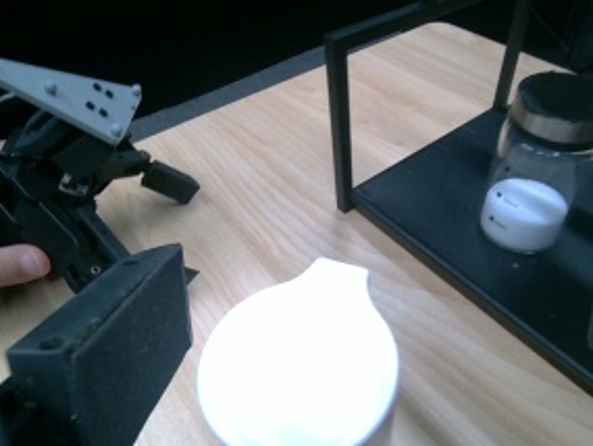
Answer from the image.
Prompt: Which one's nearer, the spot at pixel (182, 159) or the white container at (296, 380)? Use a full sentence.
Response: Between the spot at pixel (182, 159) and the white container at (296, 380), the one that comes first in depth is the white container at (296, 380).

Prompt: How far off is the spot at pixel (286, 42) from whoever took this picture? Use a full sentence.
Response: The camera sees the spot at pixel (286, 42) at a depth of 1587 millimetres.

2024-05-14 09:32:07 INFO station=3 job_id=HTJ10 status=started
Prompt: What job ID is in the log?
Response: HTJ10

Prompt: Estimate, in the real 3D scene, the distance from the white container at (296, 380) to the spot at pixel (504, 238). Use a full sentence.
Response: The distance separating the white container at (296, 380) and the spot at pixel (504, 238) is roughly 220 millimetres.

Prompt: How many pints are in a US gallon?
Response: 8 pints

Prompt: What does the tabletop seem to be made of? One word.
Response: Wood

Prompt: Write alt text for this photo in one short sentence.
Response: A white spouted container sits on a table beside a black rack holding a jar, with a black gripper at the left.

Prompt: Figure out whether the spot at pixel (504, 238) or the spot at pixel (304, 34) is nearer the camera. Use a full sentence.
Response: Checking the spot at pixel (304, 34) against the spot at pixel (504, 238), the one with less depth is the spot at pixel (504, 238).

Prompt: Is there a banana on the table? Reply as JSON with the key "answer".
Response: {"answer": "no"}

